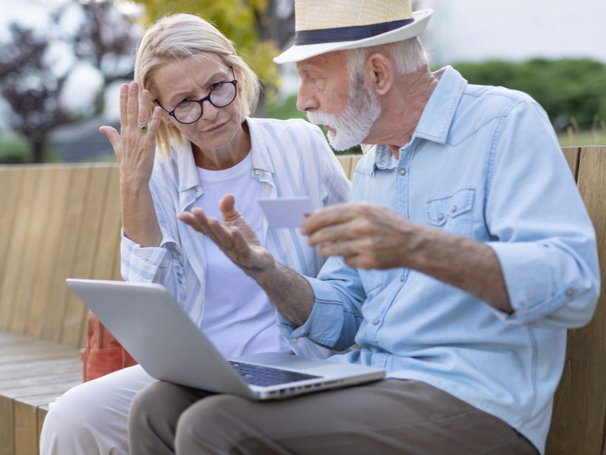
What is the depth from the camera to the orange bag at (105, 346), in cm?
291.6
